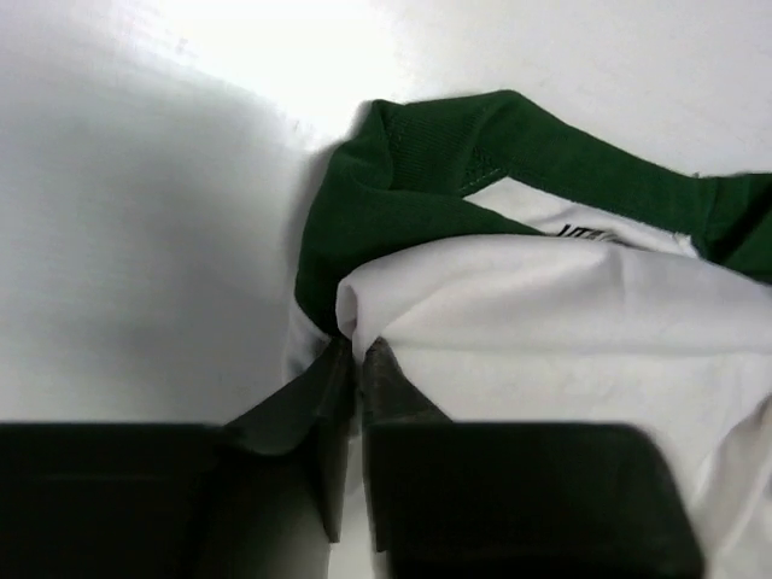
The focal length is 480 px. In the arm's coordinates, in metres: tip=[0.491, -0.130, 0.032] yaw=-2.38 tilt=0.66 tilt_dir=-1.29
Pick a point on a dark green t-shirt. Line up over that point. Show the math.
Dark green t-shirt: pixel (409, 180)
Where the gripper would land: (348, 331)
Gap right in the image ≈ 0.019 m
Gap up in the image ≈ 0.051 m
Image right, in the arm's axes = (cos(yaw), sin(yaw)) = (cos(-2.38), sin(-2.38)) = (-0.724, -0.690)
Image up, in the arm's axes = (-sin(yaw), cos(yaw)) = (0.690, -0.724)
Move = gap right · image right + gap up · image up = 0.019 · (-0.724, -0.690) + 0.051 · (0.690, -0.724) = (0.021, -0.050) m
Target = tip + move = (0.491, -0.130) + (0.021, -0.050) = (0.512, -0.180) m
Length of the move = √(0.021² + (-0.050)²) = 0.054 m
Lined up before the move (within 0.02 m)? 0.054 ≥ 0.02, so no
